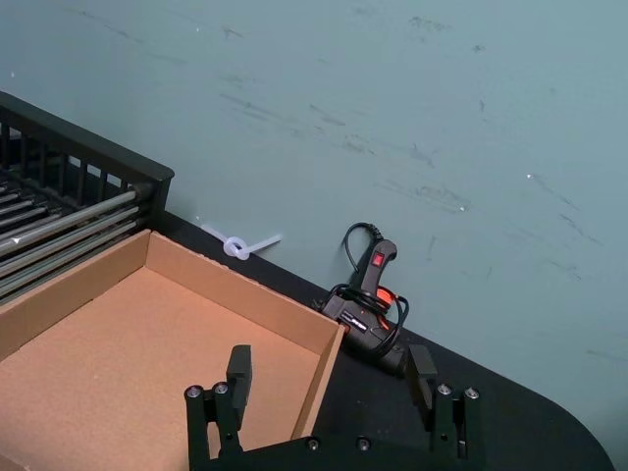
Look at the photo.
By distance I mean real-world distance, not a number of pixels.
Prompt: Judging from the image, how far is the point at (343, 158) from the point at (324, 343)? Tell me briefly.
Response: ~18.1 cm

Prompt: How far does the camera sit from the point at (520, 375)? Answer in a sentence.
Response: It's roughly 41.3 cm from the lens.

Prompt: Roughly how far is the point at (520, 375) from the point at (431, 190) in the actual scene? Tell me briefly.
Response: roughly 22.6 cm

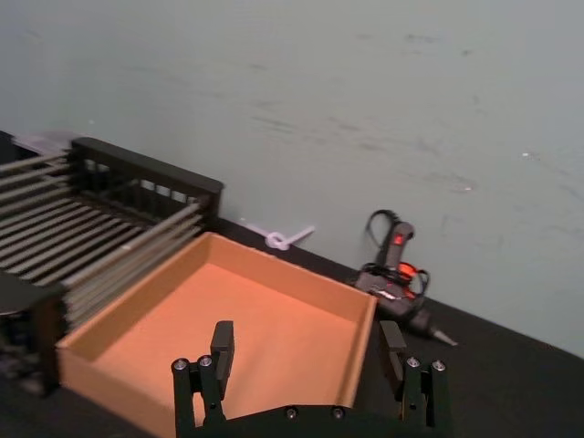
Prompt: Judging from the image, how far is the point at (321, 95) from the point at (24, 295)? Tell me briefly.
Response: ~34.5 cm

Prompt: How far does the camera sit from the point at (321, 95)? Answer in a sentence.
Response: It's roughly 42.2 cm from the lens.

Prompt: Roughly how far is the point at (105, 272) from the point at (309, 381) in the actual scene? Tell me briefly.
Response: roughly 19.1 cm

